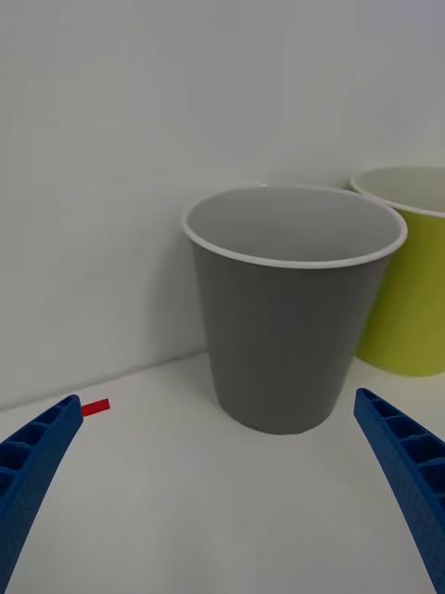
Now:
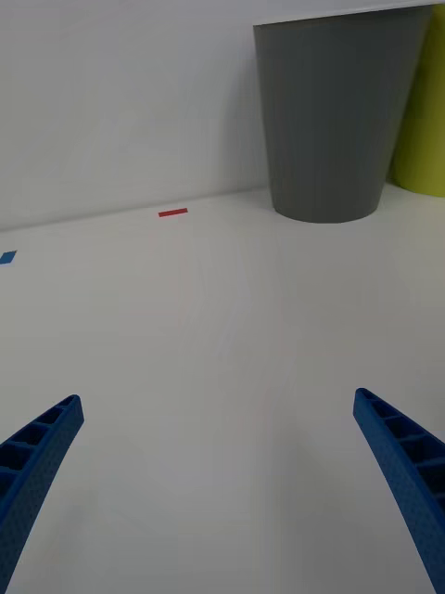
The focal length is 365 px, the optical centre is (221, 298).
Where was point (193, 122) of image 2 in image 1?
[110, 300]
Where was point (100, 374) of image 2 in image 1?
out of view
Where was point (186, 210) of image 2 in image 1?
[106, 401]
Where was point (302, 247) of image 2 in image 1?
[262, 495]
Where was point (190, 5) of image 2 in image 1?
[100, 177]
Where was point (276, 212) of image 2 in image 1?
[220, 406]
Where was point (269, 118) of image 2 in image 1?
[210, 322]
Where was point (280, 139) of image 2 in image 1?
[225, 350]
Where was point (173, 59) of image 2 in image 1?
[80, 236]
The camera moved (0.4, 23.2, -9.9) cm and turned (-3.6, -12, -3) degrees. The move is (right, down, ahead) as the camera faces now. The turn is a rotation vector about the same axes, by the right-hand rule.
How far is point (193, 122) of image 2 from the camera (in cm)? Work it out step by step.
Match in image 1: (110, 300)
Lens distortion: small
With the camera's turn undone = (110, 300) rotated by (3.6, 12, 3) degrees = (190, 274)
Disparity in y = 274 − 122 = 152 px
Pixels from centre = 274 − 298 = -24 px
Depth = (focal length × move down − pixels from centre × move ahead) ÷ disparity = (365 × 23.2 − (-24) × (-9.9)) ÷ 152 = (8468 − 237.6) ÷ 152 = 8230.4 ÷ 152 = 54.1 cm
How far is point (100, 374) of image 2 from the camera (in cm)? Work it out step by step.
Match in image 1: out of view, so can't triangulate
Depth by eye ≈ 29.8 cm
